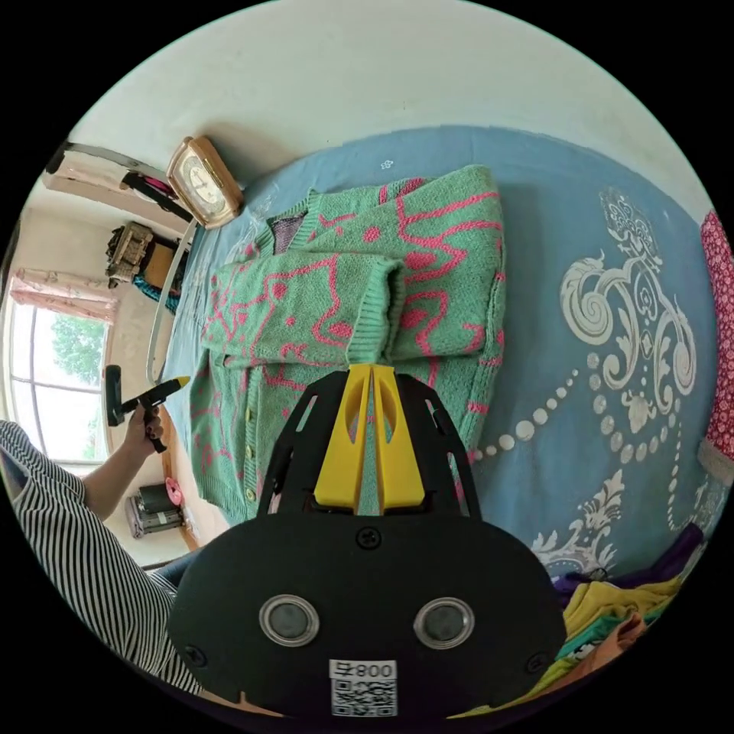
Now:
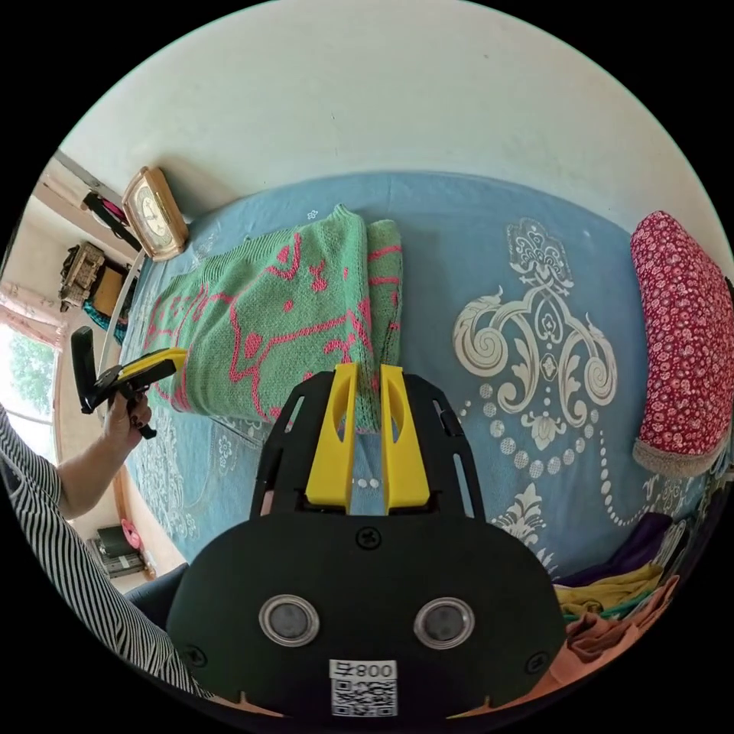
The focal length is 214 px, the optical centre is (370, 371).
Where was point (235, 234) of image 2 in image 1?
[298, 190]
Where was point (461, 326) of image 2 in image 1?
[568, 287]
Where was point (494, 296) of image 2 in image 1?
[597, 259]
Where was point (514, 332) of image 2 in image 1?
[617, 301]
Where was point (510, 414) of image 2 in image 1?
[612, 390]
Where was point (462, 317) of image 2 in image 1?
[568, 277]
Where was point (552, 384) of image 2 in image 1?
[648, 364]
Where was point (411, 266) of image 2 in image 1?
[511, 217]
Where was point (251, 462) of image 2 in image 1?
hidden
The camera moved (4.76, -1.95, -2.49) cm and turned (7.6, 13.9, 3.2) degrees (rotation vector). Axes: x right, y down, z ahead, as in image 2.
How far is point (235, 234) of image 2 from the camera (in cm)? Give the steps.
Same point in image 1: (298, 190)
Lens distortion: too large to triangulate
Depth by eye ≈ 36.9 cm
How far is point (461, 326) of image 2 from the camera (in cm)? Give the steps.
Same point in image 1: (568, 287)
Lens distortion: too large to triangulate
Depth by eye ≈ 22.1 cm
